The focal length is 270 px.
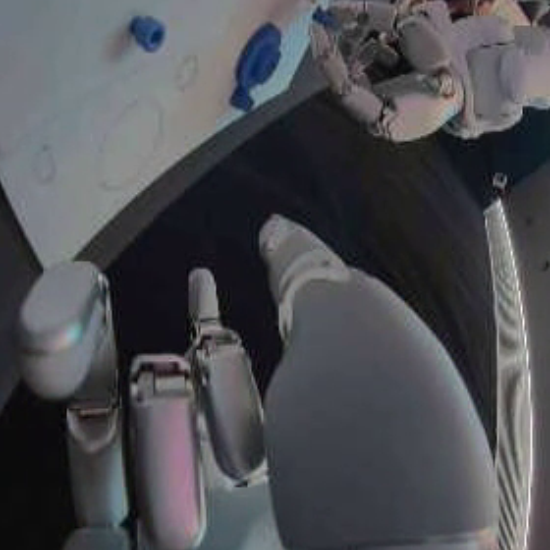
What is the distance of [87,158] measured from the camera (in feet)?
0.466

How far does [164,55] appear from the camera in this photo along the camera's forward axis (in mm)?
148

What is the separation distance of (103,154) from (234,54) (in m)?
0.140

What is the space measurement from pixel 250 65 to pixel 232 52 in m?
0.026

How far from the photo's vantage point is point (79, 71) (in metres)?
0.100

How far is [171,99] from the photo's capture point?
18.8 centimetres

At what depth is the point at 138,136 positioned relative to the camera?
180 mm

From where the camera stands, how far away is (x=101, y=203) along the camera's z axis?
184 millimetres

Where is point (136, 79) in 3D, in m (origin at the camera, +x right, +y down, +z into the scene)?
(-0.086, -0.103, 0.141)

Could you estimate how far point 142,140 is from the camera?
18.8 cm

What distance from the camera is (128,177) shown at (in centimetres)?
19.9

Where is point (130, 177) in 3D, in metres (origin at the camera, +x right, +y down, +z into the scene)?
(-0.121, -0.070, 0.203)

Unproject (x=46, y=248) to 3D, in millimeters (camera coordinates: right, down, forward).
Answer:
(-158, -21, 144)

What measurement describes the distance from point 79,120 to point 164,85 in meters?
0.069

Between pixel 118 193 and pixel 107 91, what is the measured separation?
0.087 metres

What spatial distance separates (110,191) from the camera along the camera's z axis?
0.187 m
